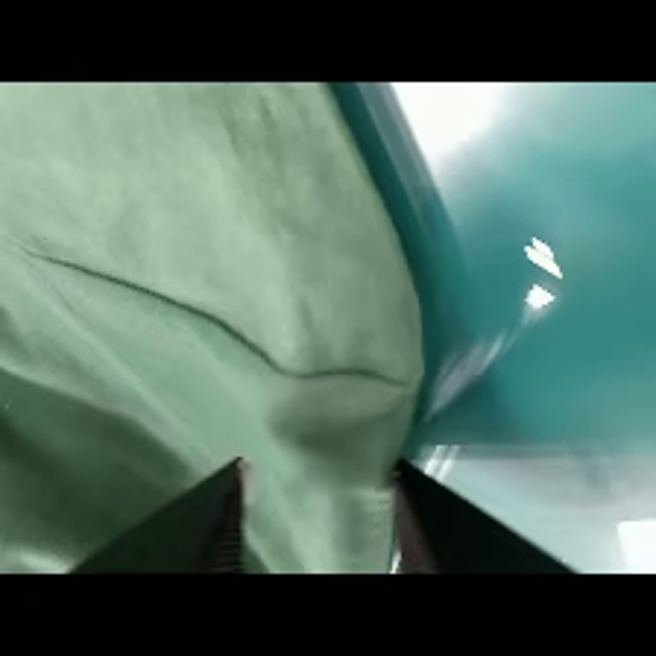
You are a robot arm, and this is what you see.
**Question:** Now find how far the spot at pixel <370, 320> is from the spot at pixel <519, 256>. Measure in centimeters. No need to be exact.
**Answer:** The direct distance between the spot at pixel <519, 256> and the spot at pixel <370, 320> works out to 4 centimetres.

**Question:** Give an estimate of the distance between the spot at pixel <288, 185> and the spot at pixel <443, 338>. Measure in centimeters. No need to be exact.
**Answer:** The segment joining the spot at pixel <288, 185> and the spot at pixel <443, 338> has a length of 6 centimetres.

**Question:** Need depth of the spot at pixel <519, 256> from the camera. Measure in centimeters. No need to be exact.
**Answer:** Seen from the camera, the spot at pixel <519, 256> lies at a depth of 16 centimetres.

